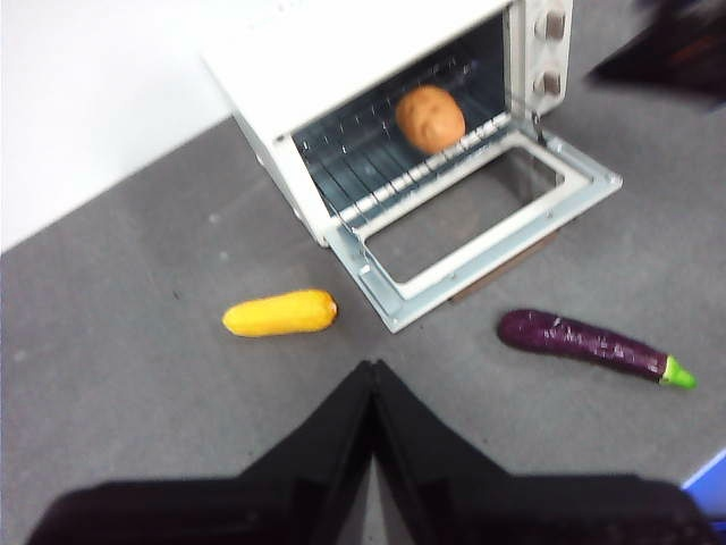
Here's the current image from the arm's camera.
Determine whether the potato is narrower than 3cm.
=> No.
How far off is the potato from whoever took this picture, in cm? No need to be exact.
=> The potato sits about 58cm away.
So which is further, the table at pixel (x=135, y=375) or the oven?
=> It's the table.
